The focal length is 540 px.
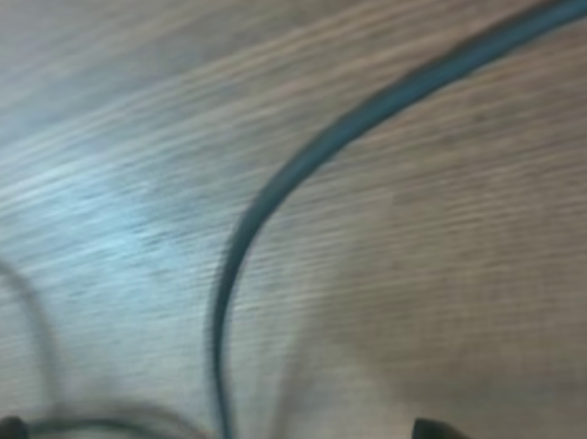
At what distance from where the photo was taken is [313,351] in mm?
145

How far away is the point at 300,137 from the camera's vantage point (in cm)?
14.5

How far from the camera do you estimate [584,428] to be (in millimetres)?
127

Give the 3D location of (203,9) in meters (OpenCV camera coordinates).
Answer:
(-0.025, -0.058, 0.152)

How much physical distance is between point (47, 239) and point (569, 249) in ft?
0.488

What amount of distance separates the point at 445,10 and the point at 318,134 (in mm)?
40

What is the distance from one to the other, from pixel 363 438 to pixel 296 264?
49 mm

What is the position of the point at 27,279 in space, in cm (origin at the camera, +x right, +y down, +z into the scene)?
(-9.1, 2.0, 17.5)

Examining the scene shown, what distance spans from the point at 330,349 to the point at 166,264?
0.054m

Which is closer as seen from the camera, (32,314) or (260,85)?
(260,85)

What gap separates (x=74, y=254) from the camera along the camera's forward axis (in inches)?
6.63

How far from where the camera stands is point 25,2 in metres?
0.171

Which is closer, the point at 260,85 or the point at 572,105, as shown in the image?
the point at 572,105

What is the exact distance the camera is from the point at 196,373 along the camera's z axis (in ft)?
0.513

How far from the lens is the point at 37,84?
170 mm

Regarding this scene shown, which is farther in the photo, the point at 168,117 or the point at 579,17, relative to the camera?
the point at 168,117

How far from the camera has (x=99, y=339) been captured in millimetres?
167
